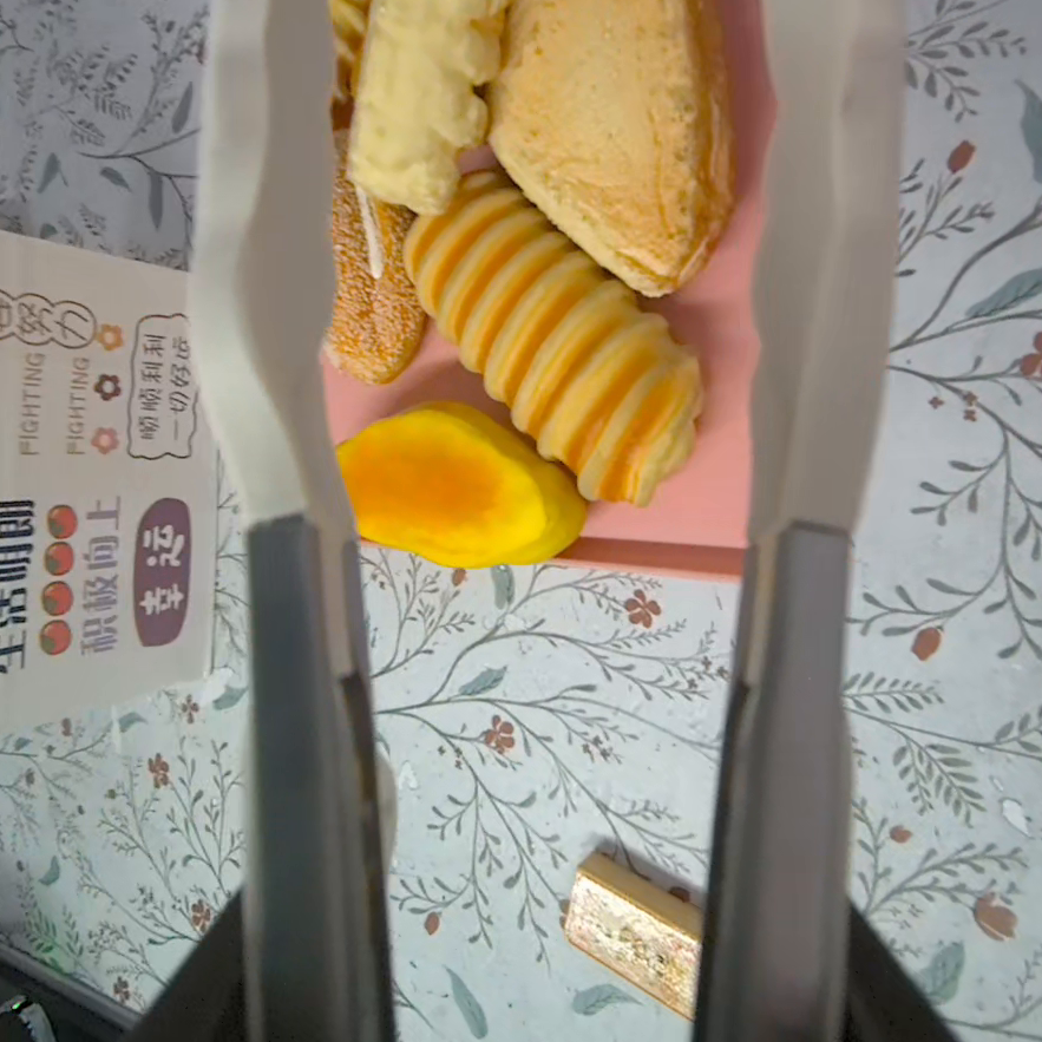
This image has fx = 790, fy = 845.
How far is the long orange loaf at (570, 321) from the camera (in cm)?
28.8
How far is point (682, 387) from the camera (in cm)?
27.5
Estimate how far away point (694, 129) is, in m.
0.266
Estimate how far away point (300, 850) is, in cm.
6.4
